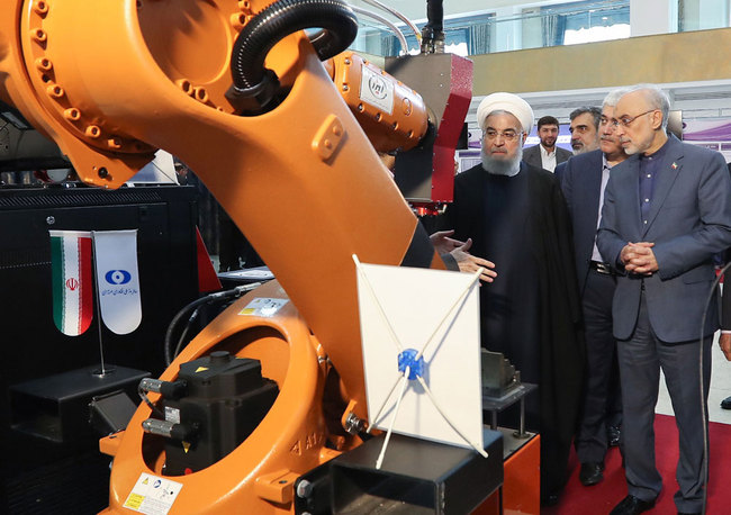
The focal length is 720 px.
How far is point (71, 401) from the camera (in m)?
1.792
